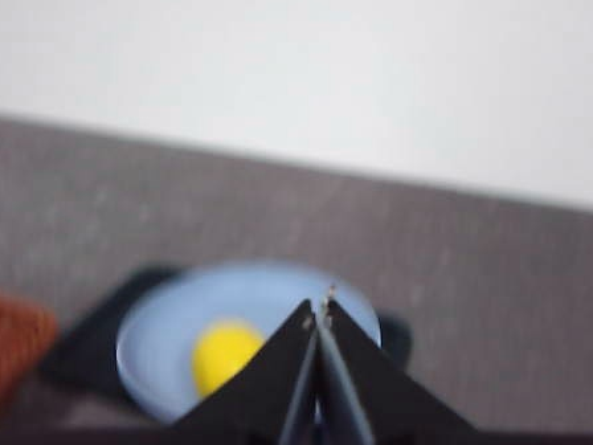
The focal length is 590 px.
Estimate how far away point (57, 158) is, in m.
0.834
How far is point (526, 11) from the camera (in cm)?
70.1
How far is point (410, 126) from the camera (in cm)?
80.2
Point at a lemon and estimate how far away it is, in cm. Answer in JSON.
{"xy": [224, 347], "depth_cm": 41.1}
